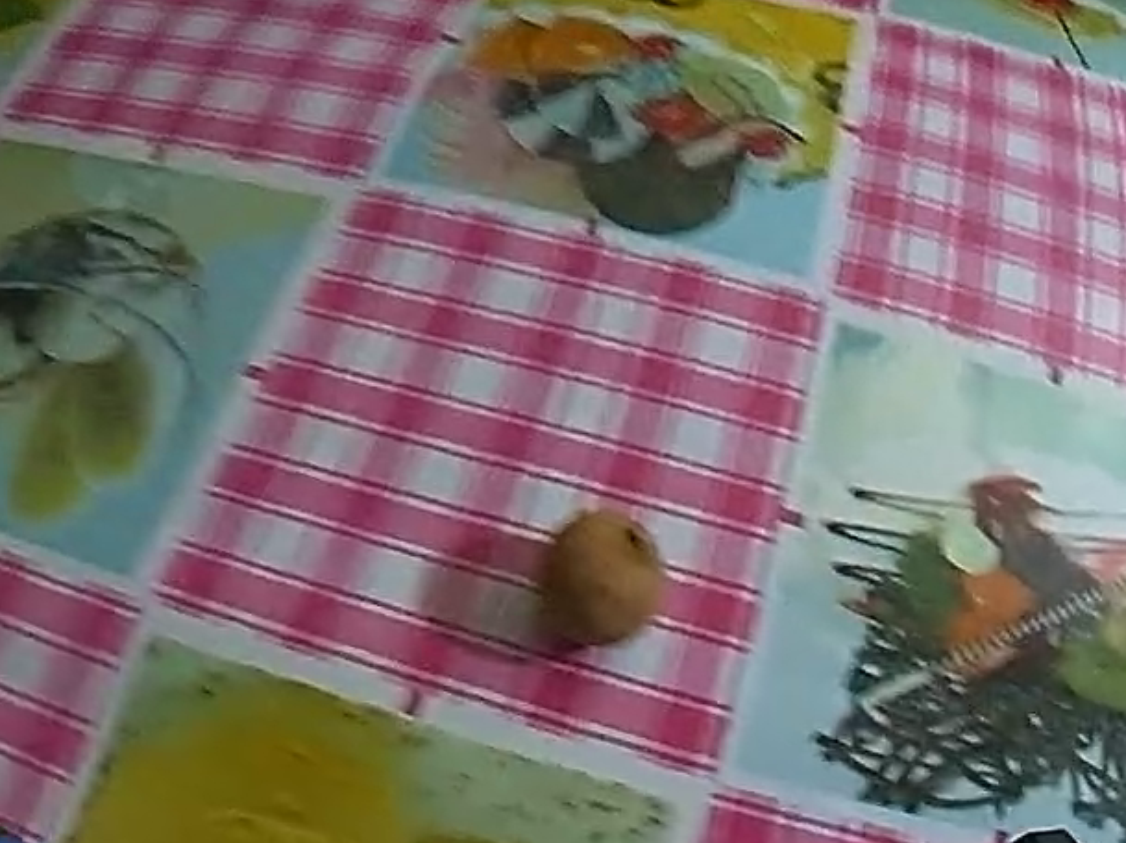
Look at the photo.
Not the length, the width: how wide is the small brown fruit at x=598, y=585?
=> I'd estimate 2.5 centimetres.
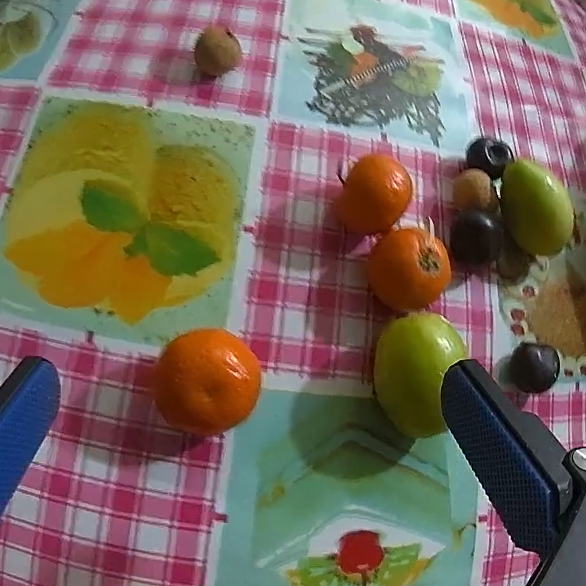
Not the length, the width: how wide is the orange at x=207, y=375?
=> I'd estimate 3.8 centimetres.
